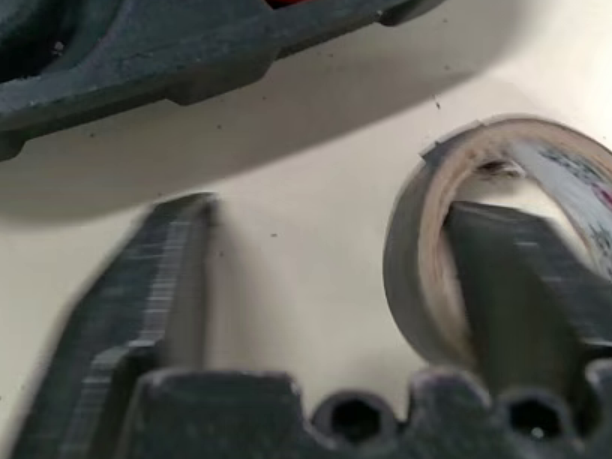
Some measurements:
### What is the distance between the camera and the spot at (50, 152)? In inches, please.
Roughly 4 in

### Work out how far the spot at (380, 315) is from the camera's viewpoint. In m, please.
Roughly 0.12 m

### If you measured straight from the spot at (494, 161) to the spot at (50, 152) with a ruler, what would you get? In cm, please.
Roughly 9 cm

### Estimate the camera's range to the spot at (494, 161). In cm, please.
Roughly 12 cm

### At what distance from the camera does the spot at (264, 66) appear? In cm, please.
Roughly 11 cm

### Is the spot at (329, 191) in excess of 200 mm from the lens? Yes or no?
No

